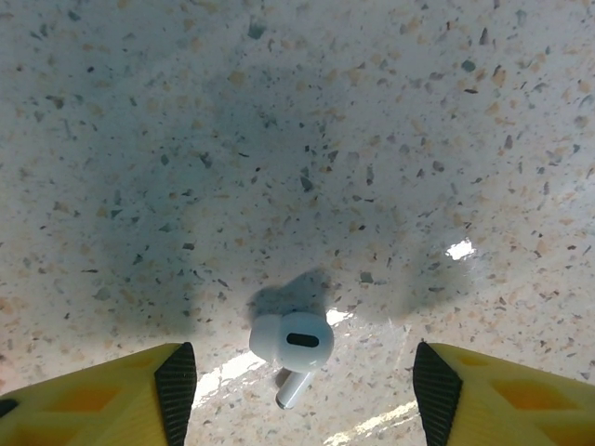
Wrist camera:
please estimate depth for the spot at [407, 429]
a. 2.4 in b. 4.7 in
b
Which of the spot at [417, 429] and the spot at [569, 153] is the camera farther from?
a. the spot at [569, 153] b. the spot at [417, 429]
b
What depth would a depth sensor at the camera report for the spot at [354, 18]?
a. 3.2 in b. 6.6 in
a
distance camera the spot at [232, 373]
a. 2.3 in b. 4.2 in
b
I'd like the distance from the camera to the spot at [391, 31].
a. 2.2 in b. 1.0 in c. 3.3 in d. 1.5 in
c
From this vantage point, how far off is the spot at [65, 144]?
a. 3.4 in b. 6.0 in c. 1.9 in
a
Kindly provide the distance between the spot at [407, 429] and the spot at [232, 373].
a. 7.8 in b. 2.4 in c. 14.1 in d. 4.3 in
b
